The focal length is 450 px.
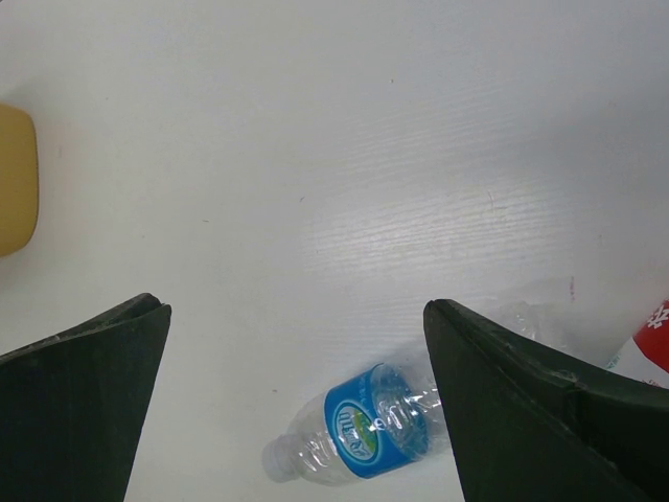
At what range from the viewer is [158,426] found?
0.445 meters

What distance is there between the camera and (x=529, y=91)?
302mm

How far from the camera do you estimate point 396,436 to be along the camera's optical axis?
0.275 meters

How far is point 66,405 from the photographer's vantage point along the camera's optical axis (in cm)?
8.3

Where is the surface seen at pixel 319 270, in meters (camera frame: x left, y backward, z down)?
(0.013, -0.367, 0.016)

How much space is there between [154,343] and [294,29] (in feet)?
1.101

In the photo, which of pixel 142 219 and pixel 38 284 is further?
pixel 38 284

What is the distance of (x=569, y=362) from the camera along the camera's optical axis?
3.69 inches

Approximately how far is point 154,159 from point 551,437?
0.463 metres

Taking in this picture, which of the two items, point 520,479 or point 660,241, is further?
point 660,241

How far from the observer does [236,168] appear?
410 mm

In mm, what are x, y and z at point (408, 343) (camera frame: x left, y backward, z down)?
(-53, -332, 67)

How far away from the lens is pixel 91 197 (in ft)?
1.671

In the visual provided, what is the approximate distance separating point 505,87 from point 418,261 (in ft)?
0.430

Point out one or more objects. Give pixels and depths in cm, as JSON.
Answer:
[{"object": "blue bottle", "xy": [369, 424], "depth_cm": 27.9}]

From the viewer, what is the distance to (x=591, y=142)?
0.285 m

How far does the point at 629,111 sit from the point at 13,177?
2.063 ft

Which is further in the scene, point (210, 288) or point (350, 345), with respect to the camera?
point (210, 288)
